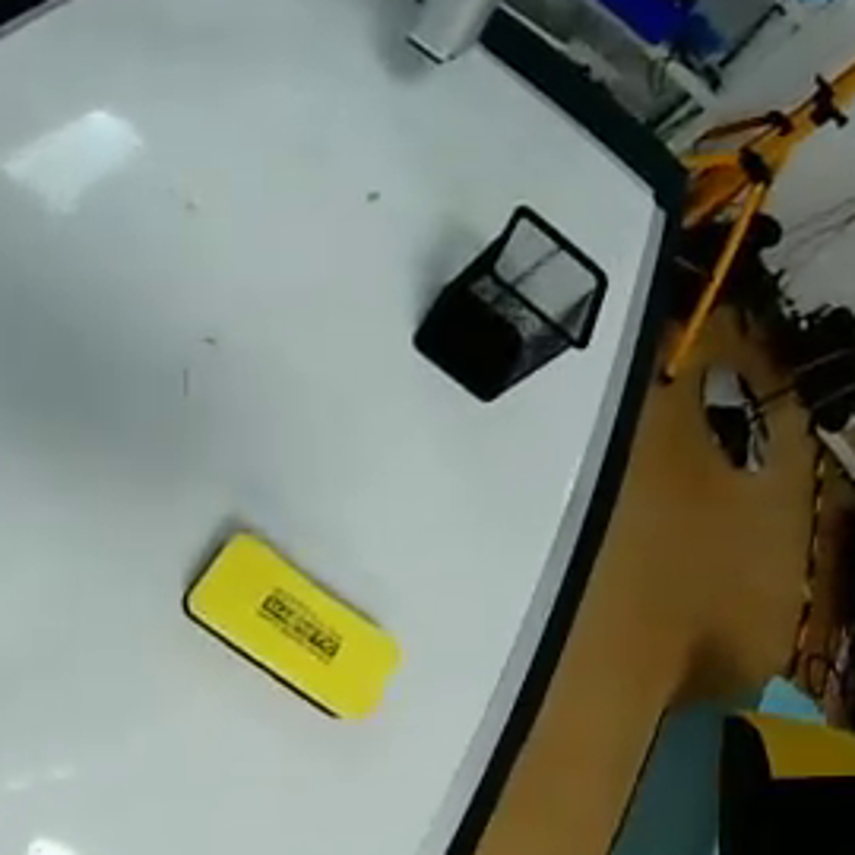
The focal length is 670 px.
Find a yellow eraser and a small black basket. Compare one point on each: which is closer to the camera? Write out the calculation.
Yellow eraser: pixel (251, 596), depth: about 32.4 cm
Small black basket: pixel (482, 349), depth: about 45.6 cm
Compare the depths: 32.4 < 45.6
Closer to the camera: yellow eraser
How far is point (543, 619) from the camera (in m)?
0.42
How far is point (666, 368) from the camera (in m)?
1.82
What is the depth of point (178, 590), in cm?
33.3
